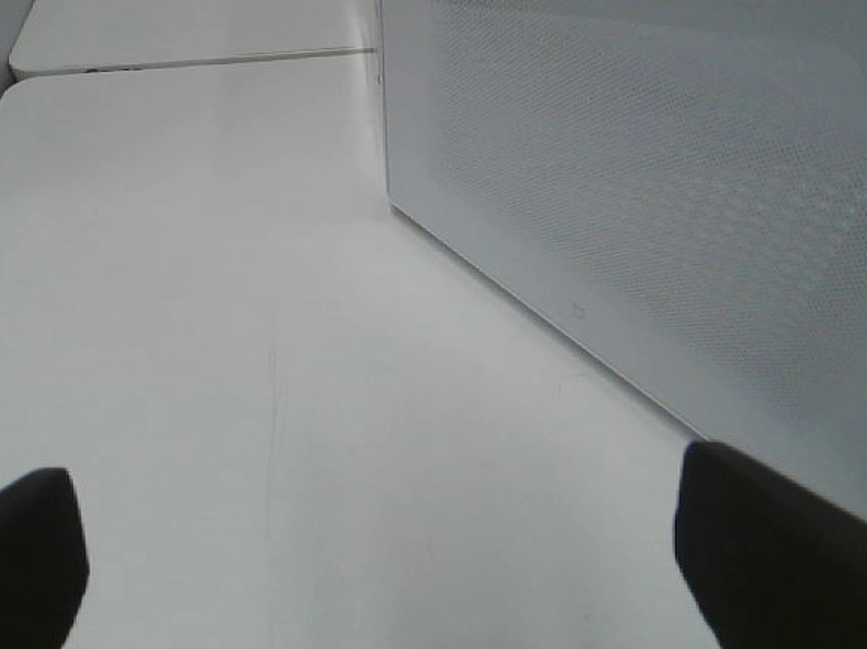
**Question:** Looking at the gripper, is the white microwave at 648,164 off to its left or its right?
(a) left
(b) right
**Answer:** (b) right

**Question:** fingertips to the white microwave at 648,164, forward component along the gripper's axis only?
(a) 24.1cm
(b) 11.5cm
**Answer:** (a) 24.1cm

